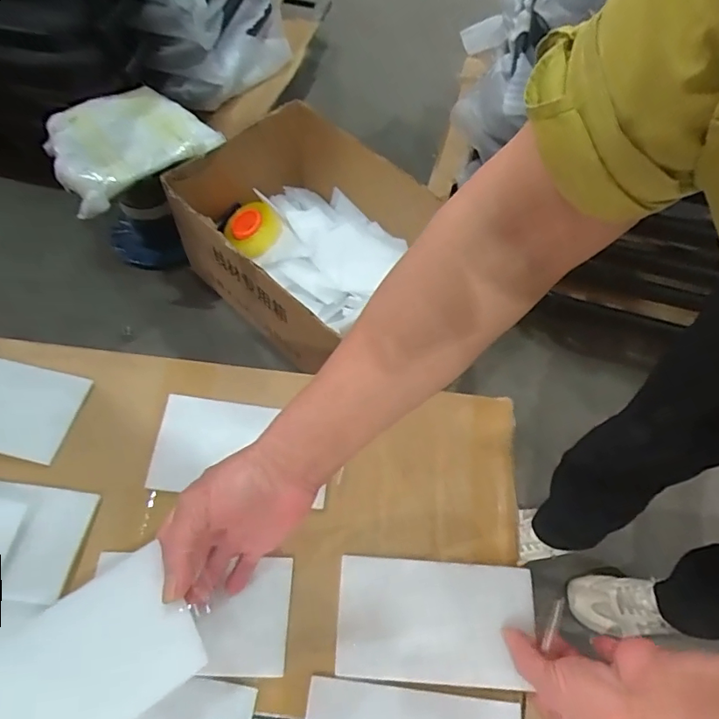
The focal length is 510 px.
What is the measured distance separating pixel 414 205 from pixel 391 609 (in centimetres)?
136.7

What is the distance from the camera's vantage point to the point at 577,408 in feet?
3.61

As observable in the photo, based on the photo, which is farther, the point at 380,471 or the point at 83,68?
the point at 83,68

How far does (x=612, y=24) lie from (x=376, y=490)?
0.34 meters

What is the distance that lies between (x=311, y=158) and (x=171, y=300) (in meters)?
0.49

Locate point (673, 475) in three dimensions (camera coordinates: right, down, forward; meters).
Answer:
(0.367, 0.135, 0.593)

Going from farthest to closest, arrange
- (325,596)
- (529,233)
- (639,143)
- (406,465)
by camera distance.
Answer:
(406,465), (325,596), (529,233), (639,143)

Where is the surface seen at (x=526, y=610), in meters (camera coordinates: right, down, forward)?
(0.123, 0.184, 0.373)

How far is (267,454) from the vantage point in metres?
0.30

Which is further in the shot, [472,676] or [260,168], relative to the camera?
[260,168]

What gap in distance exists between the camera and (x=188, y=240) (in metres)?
1.10

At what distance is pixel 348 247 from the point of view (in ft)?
3.65

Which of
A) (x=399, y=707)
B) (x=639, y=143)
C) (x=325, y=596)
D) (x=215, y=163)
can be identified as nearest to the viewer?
(x=639, y=143)

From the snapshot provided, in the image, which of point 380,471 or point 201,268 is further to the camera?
point 201,268

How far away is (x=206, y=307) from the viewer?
116.2cm

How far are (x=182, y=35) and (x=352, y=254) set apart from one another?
2.047ft

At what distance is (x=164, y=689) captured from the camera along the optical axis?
26.1 cm

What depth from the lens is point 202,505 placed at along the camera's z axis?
28.5 centimetres

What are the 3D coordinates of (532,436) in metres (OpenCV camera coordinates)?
(0.368, 0.163, 1.080)

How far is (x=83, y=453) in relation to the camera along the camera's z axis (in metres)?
0.42

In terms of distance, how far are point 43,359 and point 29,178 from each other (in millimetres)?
1235

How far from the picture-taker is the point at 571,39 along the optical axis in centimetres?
23.8

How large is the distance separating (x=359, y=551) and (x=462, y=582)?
0.08 m
